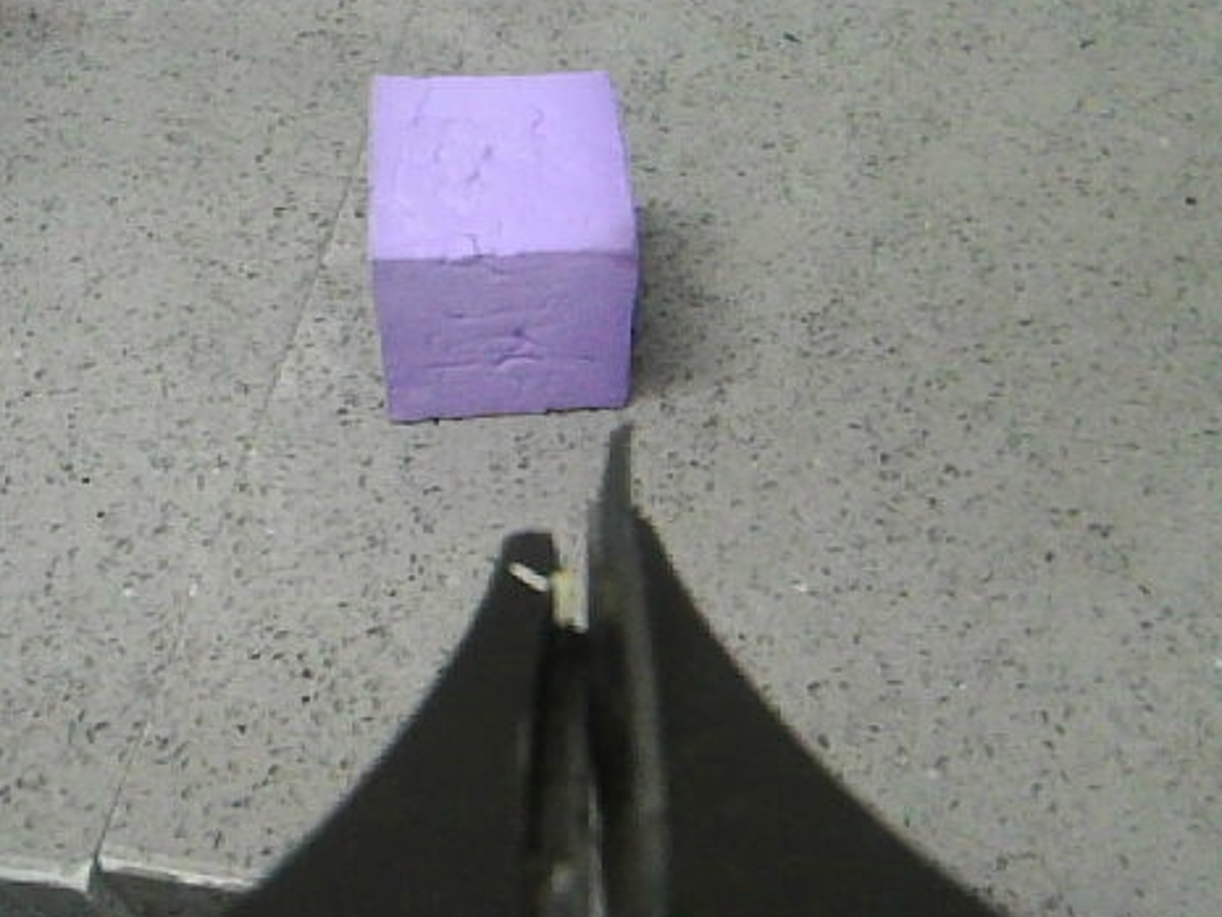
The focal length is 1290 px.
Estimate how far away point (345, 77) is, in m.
0.401
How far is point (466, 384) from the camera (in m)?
0.305
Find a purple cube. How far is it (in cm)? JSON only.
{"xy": [500, 190], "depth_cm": 28.6}
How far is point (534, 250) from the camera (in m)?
0.275
